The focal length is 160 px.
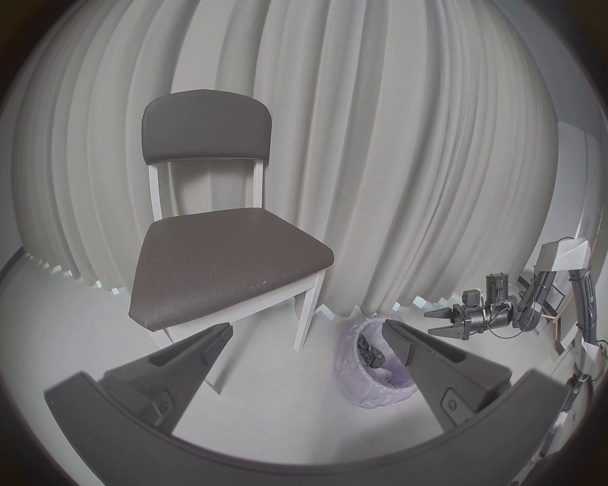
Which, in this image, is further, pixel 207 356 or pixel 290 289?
pixel 290 289

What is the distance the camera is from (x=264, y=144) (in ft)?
1.56

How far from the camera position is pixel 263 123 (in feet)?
1.45

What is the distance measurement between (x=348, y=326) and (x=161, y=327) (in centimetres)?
46.8

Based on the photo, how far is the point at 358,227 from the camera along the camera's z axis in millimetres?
560

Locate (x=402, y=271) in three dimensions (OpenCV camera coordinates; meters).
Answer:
(0.406, 0.112, 0.603)

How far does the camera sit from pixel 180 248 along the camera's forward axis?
0.930 feet

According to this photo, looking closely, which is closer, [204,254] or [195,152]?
[204,254]

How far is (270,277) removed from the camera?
25.8 cm

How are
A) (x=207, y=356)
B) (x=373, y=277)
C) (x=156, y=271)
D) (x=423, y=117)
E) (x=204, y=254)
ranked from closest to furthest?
(x=207, y=356), (x=156, y=271), (x=204, y=254), (x=423, y=117), (x=373, y=277)

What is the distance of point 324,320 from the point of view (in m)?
0.71

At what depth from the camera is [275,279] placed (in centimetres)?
26.0

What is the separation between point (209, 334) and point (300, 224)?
50.1cm

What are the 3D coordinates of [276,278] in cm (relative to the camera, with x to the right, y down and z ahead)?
(-4.3, 5.7, 26.1)

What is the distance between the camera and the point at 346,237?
598 mm

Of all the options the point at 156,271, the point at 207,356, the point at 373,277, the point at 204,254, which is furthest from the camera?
the point at 373,277

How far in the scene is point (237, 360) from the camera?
1.589 feet

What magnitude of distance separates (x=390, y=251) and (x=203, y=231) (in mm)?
633

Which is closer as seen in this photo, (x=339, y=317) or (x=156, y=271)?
(x=156, y=271)

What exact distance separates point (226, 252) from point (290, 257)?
0.409ft

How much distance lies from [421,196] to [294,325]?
693mm

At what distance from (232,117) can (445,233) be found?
932 millimetres

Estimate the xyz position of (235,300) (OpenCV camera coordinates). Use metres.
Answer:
(-0.099, 0.084, 0.225)
